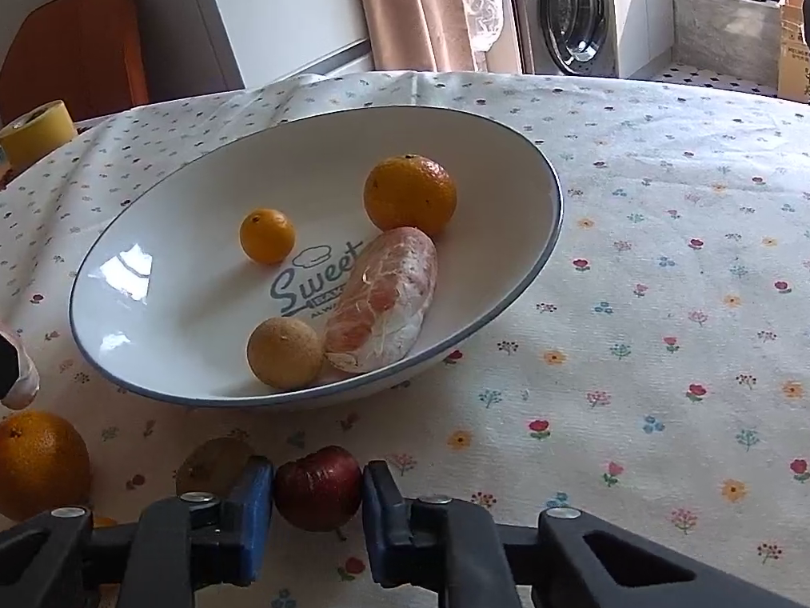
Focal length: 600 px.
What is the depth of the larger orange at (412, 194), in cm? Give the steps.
Physical size: about 4.1 cm
Opposite edges: (364, 187), (457, 201)
Size in the image = sqrt((457 - 364)^2 + (201 - 187)^2) = 94 px
Distance from the camera = focal length * physical size / size in the image = 600 * 4.1 / 94 = 26.2 cm
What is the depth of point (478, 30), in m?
1.29
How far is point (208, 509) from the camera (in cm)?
9.8
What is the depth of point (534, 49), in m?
1.49
